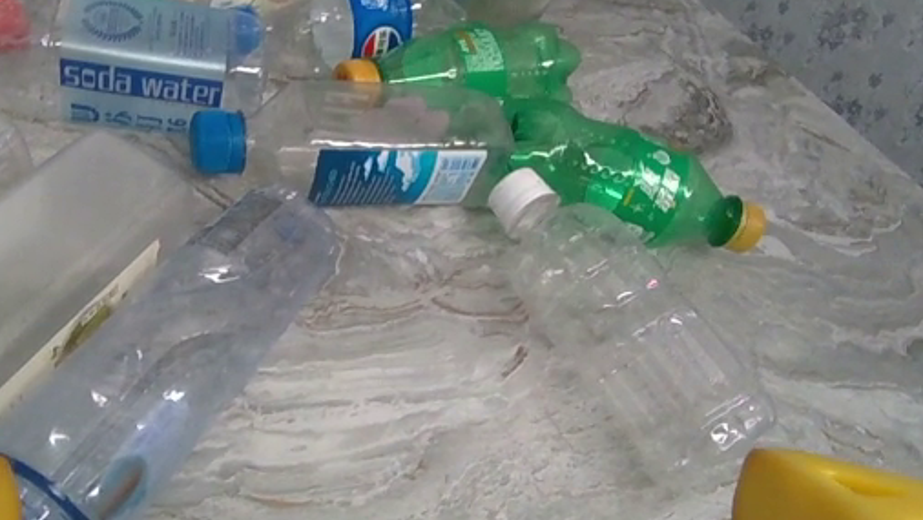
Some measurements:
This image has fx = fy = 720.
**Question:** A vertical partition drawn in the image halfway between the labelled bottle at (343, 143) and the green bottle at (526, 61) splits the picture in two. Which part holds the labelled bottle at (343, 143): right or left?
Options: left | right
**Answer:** left

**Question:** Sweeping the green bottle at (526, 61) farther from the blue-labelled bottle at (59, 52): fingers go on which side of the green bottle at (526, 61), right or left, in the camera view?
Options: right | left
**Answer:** left

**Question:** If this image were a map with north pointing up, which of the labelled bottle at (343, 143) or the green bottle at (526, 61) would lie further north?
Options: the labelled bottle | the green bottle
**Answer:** the green bottle

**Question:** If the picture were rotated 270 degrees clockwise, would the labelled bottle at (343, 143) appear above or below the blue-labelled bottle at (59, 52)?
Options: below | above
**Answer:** above

